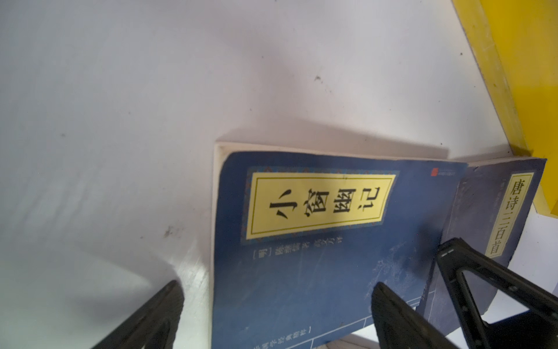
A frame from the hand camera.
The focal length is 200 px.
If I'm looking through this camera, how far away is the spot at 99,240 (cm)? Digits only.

7.9

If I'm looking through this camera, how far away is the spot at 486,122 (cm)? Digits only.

17.3

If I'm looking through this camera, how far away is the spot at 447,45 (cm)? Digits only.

13.2

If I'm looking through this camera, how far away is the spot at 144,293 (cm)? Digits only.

9.1

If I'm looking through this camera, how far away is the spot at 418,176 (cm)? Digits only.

13.0

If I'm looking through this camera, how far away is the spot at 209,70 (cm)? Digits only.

8.0

